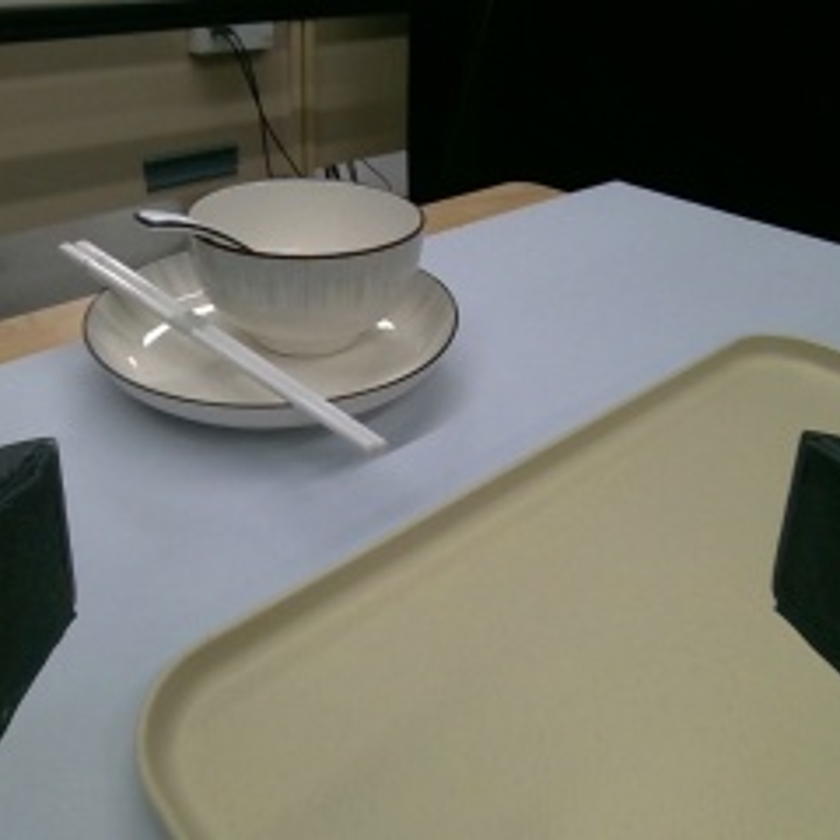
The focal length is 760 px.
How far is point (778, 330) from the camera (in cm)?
42.4
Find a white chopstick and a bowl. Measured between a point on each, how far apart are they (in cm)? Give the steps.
White chopstick: at (204, 334), depth ≈ 33.4 cm
Bowl: at (302, 288), depth ≈ 32.5 cm
Gap in the image plane ≈ 4.7 cm
Depth gap = 33.4 - 32.5 = 0.9 cm
Straight-line distance = sqrt(gap in the image plane^2 + depth gap^2) = sqrt(4.7^2 + 0.9^2) = 4.8 cm
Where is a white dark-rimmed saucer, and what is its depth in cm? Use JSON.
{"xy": [159, 365], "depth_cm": 36.6}
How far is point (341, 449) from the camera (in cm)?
32.7
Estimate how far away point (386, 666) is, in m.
0.230
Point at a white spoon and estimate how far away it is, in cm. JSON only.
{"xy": [159, 218], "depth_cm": 30.9}
